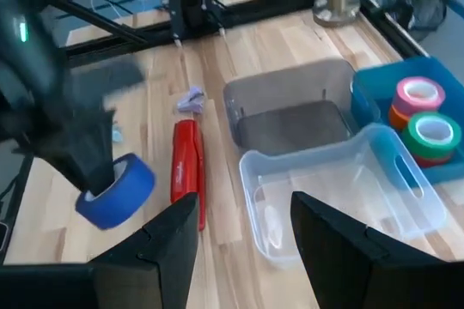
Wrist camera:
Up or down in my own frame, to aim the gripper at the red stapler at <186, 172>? down
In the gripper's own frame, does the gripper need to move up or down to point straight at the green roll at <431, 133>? down
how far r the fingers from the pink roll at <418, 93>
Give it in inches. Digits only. 16.7
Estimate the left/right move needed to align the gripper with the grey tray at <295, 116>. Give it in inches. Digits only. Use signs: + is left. -4.5
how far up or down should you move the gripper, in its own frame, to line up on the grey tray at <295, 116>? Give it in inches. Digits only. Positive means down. 2.0
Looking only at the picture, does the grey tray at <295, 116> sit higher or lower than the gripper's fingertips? higher
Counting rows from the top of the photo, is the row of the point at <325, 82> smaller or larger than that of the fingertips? smaller
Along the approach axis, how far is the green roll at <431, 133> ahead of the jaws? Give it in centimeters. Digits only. 26.1
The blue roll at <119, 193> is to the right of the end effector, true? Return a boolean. false
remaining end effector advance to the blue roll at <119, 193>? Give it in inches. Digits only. 4.0
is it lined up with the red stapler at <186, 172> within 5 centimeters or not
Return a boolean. false
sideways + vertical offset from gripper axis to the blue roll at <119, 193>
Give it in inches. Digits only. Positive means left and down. 3.7, 2.1
